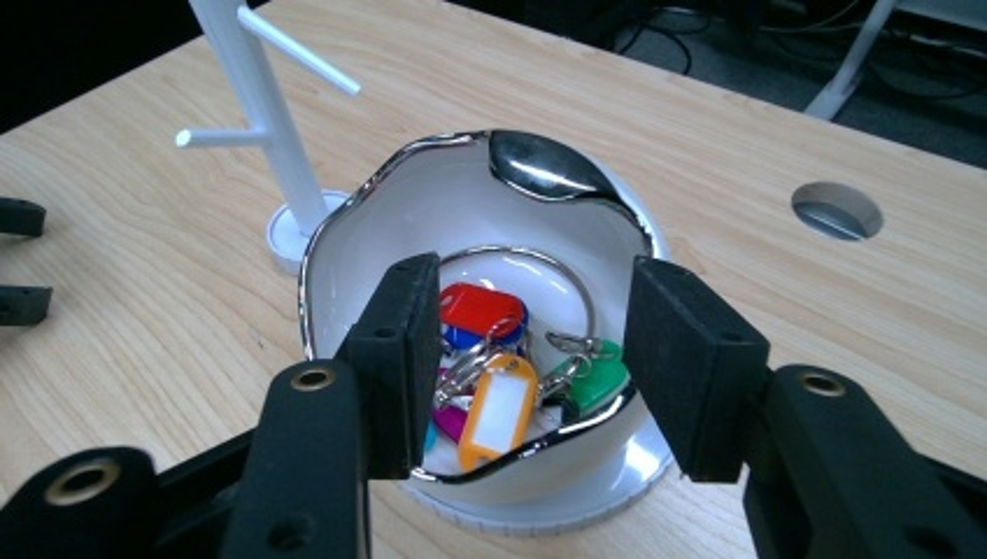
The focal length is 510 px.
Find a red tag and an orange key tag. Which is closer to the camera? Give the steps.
Red tag: pixel (478, 308), depth ≈ 21.9 cm
Orange key tag: pixel (501, 406), depth ≈ 18.7 cm
Compare the depths: 18.7 < 21.9
Closer to the camera: orange key tag
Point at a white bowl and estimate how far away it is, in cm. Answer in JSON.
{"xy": [550, 224], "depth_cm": 22.3}
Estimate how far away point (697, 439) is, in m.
0.079
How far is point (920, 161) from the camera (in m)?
0.324
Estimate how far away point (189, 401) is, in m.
0.250
